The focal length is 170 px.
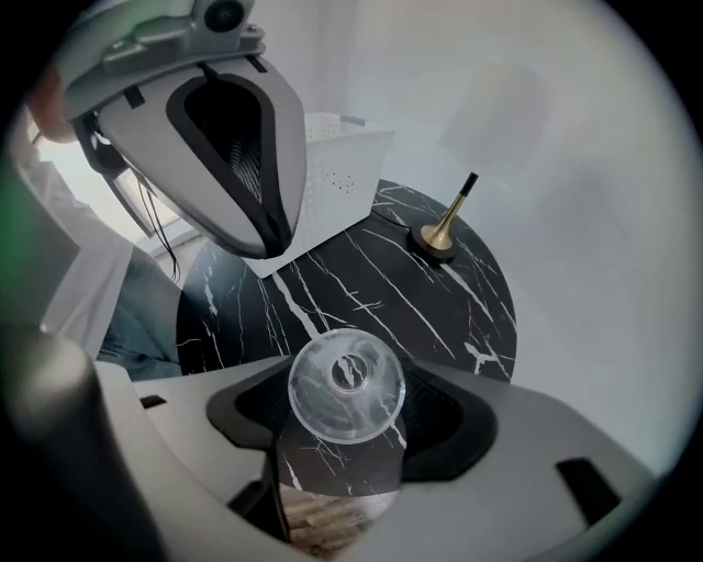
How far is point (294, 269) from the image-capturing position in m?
0.325

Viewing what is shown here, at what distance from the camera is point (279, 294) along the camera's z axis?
0.964 feet

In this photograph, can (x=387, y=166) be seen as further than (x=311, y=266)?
Yes

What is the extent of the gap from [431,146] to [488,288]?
1.622 feet

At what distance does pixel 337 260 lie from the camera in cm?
34.5

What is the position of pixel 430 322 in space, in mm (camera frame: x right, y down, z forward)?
(146, 81, 290)

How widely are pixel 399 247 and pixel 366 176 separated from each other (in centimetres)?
17.4

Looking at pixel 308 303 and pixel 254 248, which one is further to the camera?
pixel 308 303

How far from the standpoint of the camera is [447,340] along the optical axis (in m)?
0.273

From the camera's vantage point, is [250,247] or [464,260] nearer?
[250,247]

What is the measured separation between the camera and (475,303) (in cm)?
31.7

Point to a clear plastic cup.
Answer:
(345, 388)

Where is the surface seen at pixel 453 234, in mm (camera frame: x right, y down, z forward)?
(282, -125, 414)

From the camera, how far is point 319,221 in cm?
30.2

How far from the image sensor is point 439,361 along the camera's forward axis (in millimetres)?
252

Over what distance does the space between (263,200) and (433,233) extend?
0.384 meters

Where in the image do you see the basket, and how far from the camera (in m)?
(341,165), 0.233 m

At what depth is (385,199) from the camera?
480mm

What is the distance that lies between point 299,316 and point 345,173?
257 mm
